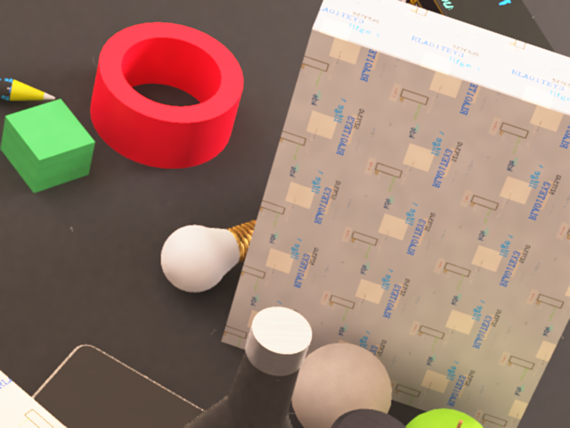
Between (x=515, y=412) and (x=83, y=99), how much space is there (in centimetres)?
41.5

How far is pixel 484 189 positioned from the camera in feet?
3.884

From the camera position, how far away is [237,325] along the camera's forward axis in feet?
4.333

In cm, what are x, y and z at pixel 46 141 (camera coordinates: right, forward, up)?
(-17.1, 138.7, 5.2)

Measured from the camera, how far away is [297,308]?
129.5 centimetres

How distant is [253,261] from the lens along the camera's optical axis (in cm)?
127.6

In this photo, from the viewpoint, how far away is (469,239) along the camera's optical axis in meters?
1.215

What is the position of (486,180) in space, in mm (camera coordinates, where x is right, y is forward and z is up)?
(123, 1179, 20)

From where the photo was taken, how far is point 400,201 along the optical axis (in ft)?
3.961

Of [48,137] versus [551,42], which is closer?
[48,137]

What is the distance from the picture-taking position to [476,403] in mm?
1314

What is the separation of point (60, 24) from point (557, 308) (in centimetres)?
50.3

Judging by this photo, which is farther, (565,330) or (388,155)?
(565,330)

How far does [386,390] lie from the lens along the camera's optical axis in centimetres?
126.8

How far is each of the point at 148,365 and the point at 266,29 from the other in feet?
1.233

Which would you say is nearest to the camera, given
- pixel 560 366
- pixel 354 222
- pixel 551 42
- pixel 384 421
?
pixel 384 421

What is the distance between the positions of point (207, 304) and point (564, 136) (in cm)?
32.7
